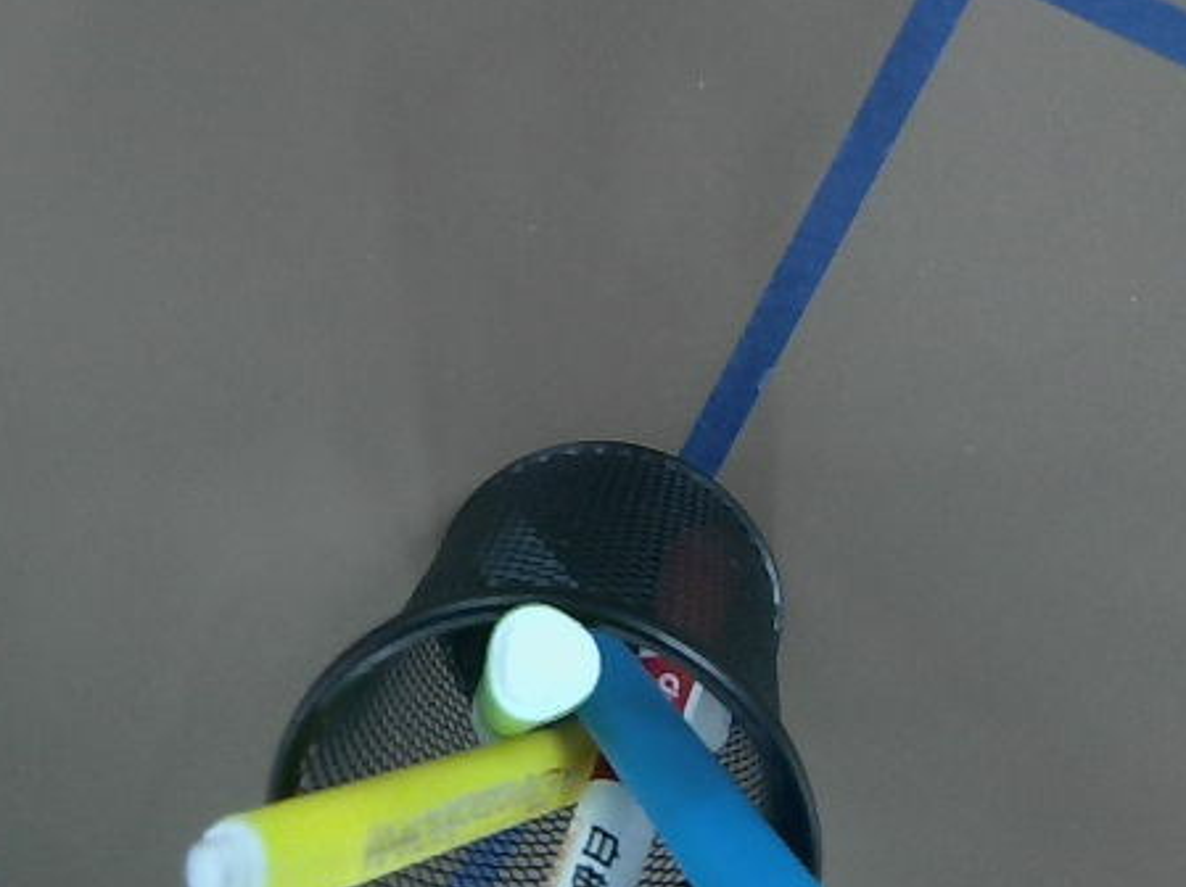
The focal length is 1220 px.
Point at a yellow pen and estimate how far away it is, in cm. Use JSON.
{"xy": [262, 864], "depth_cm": 13.5}
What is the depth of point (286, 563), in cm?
28.9
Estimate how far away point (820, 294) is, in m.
0.262
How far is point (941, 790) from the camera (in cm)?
28.1
